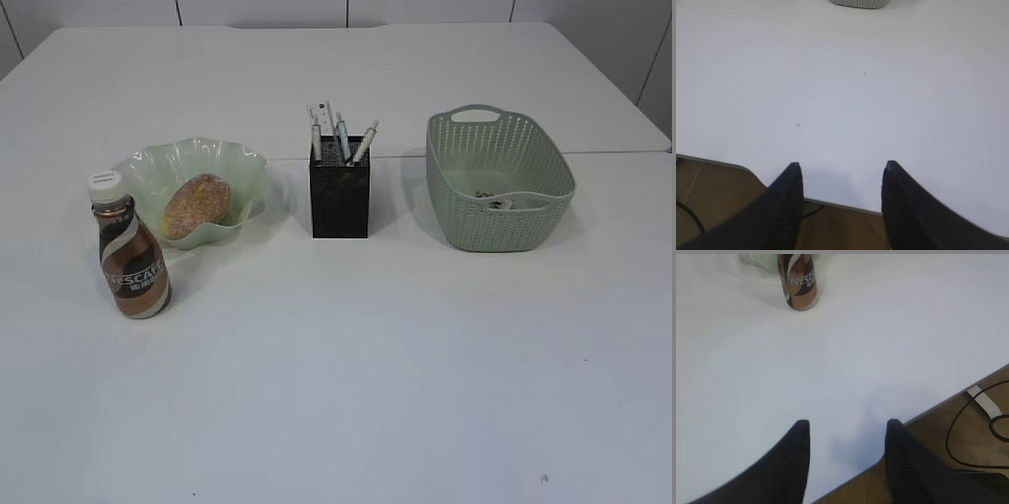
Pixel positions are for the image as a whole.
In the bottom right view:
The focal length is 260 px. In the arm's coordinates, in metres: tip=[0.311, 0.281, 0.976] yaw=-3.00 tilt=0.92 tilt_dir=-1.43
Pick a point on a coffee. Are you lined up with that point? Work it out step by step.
Coffee: pixel (798, 282)
Going straight down, the gripper lands at: (843, 494)
Gap right in the image ≈ -0.073 m
Gap up in the image ≈ 0.295 m
Image right, in the arm's axes = (cos(yaw), sin(yaw)) = (cos(-3.00), sin(-3.00)) = (-0.990, -0.141)
Image up, in the arm's axes = (-sin(yaw), cos(yaw)) = (0.141, -0.990)
Move = gap right · image right + gap up · image up = -0.073 · (-0.990, -0.141) + 0.295 · (0.141, -0.990) = (0.114, -0.282) m
Goal = tip + move = (0.311, 0.281) + (0.114, -0.282) = (0.425, -0.001) m
Length of the move = √(0.114² + (-0.282)²) = 0.304 m
Lined up (within 0.02 m)? 0.304 ≥ 0.02, so no
